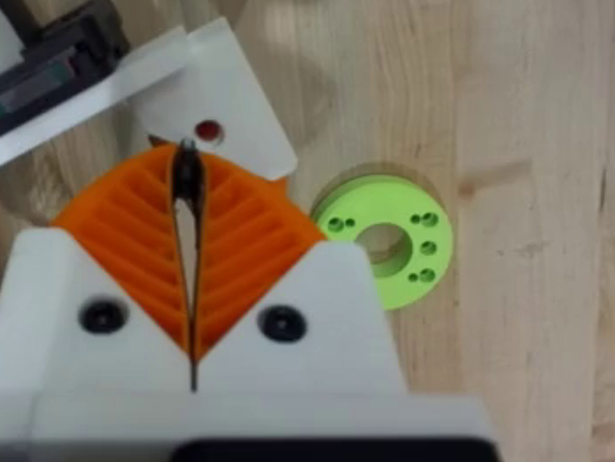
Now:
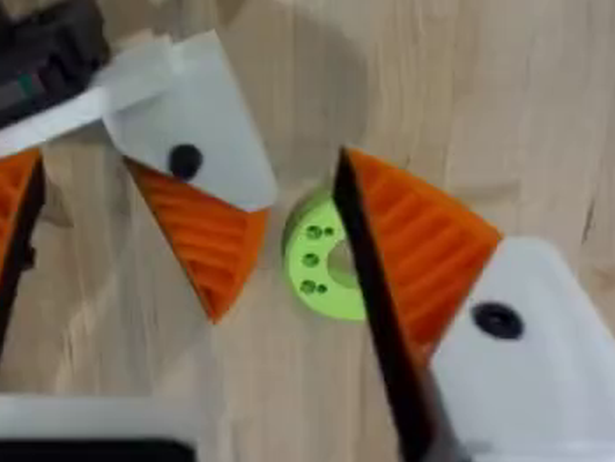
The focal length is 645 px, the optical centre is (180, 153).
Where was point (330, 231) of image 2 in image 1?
[351, 223]
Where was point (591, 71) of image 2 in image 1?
[585, 43]
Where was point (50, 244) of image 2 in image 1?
hidden
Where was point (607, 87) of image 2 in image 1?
[602, 57]
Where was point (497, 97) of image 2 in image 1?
[498, 77]
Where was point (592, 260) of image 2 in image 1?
[612, 230]
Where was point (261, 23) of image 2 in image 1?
[264, 26]
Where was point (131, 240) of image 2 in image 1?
hidden
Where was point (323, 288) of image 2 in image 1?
hidden
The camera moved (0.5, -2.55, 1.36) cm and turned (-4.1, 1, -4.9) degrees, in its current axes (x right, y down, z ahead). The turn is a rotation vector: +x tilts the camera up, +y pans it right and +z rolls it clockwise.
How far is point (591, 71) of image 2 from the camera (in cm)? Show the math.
Same point in image 1: (585, 43)
Lens distortion: small
With the camera's turn undone = (585, 43) rotated by (4.1, -1, 4.9) degrees = (584, 31)
Disparity in y = 31 - 71 = -40 px
Pixels from centre = 31 - 153 = -122 px
Depth = (focal length * move down - pixels from centre * move ahead) / disparity = (645 * (-2.55) - (-122) * 1.36) / (-40) = (-1644.75 - (-165.92)) / (-40) = -1478.83 / (-40) = 37.0 cm
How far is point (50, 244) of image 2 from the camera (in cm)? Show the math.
Same point in image 1: hidden, so can't triangulate
Depth ~ 42.7 cm
